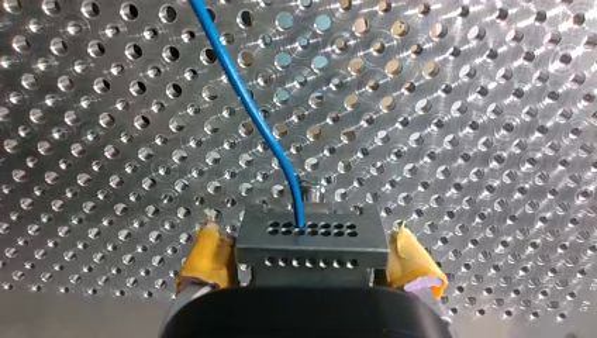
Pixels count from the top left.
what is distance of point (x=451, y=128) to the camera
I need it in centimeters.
24.8
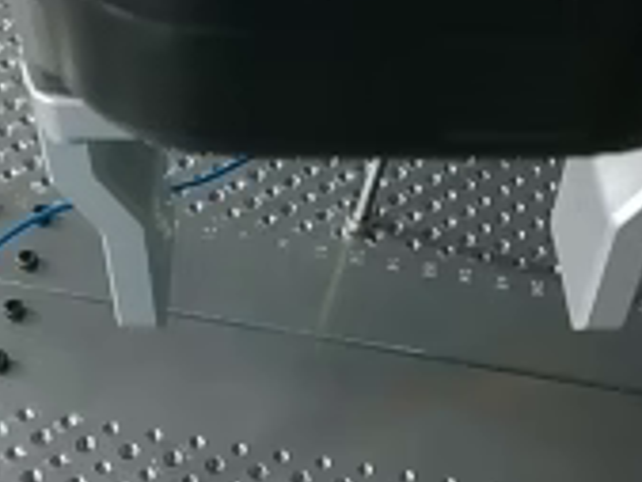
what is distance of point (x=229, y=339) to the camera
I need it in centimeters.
57.0
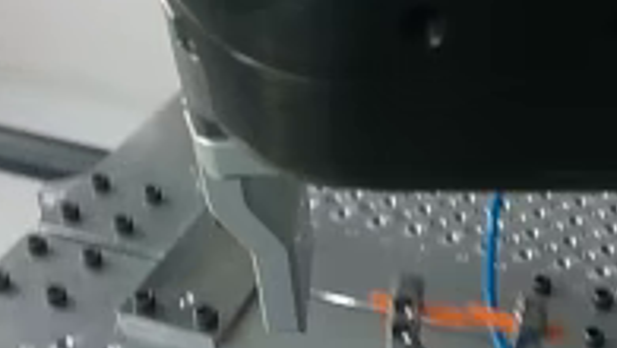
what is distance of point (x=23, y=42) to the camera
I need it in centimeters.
199.9
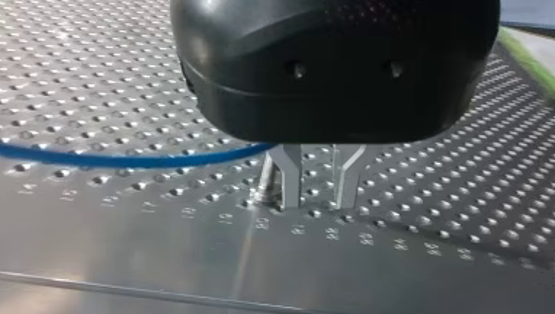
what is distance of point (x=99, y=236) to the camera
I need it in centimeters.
20.8
